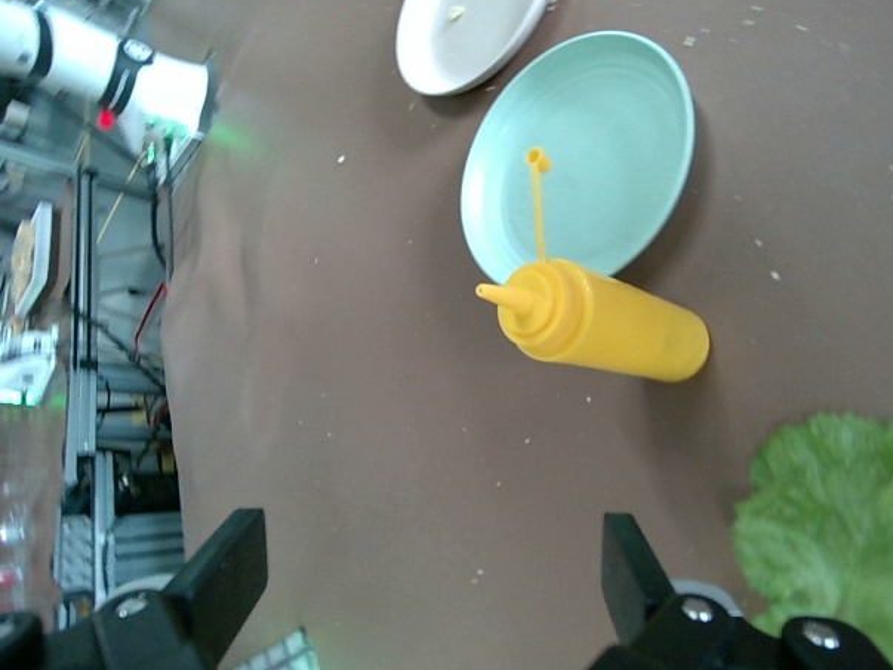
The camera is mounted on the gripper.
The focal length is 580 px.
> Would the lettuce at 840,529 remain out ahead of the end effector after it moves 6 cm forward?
Yes.
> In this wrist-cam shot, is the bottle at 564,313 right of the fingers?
Yes.
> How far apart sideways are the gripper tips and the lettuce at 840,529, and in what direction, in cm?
19.0 cm to the right.
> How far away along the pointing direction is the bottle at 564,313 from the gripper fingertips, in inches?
About 3.4 in.
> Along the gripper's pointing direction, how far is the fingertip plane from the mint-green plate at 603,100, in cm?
About 28.3 cm.
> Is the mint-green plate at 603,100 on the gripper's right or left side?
Right.
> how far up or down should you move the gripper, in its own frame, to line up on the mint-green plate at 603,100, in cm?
18.9 cm up.
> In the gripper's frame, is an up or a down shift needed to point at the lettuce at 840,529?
Down.
